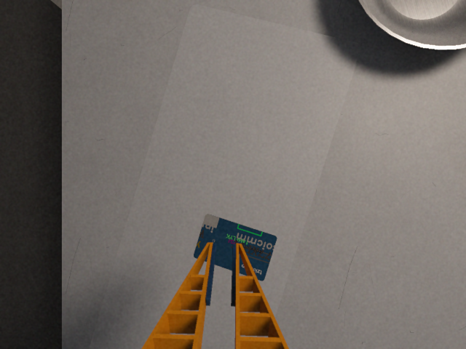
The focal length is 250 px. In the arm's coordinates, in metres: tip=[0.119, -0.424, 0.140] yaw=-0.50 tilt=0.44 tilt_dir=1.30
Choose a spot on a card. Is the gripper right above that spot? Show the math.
Card: at (237, 233)
Where the gripper would land: (242, 210)
Error right in the image ~ -0.005 m
Error up in the image ~ -0.027 m
Image right, in the arm's axes = (cos(yaw), sin(yaw)) = (cos(-0.50), sin(-0.50)) = (0.878, -0.479)
Image up, in the arm's axes = (-sin(yaw), cos(yaw)) = (0.479, 0.878)
Move = error right * image right + error up * image up = -0.005 * (0.878, -0.479) + (-0.027) * (0.479, 0.878) = (-0.017, -0.021) m
New position = tip + move = (0.119, -0.424) + (-0.017, -0.021) = (0.102, -0.445) m
Distance to move = sqrt((-0.017)**2 + (-0.021)**2) = 0.027 m
Lined up (within 0.02 m)? 0.027 >= 0.02, so no
